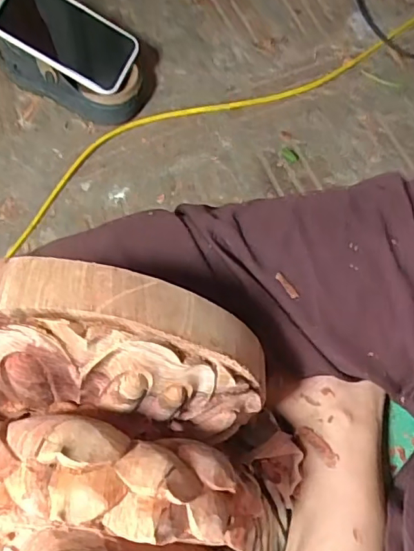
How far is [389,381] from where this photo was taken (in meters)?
0.38

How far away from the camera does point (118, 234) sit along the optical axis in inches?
15.43

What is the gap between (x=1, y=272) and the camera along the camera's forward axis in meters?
0.26

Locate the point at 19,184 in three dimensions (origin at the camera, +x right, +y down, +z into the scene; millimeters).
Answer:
(-221, -106, 600)

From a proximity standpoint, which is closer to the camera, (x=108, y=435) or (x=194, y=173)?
(x=108, y=435)

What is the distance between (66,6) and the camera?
59.1cm

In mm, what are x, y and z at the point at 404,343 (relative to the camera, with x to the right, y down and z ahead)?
(144, 50, 368)

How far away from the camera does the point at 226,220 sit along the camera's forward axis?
15.33 inches

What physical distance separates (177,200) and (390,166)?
243mm

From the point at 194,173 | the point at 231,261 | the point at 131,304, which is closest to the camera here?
the point at 131,304

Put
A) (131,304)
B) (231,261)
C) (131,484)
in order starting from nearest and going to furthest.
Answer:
(131,484) < (131,304) < (231,261)

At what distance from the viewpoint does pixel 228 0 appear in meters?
0.70

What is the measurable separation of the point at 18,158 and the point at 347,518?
0.52m

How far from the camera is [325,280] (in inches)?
14.51

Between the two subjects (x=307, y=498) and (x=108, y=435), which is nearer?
(x=108, y=435)

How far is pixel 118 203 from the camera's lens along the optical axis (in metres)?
0.58

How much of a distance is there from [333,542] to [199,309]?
0.20m

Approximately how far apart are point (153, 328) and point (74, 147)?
42.8 cm

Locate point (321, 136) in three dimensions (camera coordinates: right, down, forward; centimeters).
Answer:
(13.3, -16.1, 60.1)

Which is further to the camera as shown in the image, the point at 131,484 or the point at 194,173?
the point at 194,173

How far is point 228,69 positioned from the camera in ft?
2.13

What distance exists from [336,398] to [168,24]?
524 millimetres

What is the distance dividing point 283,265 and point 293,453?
0.476ft
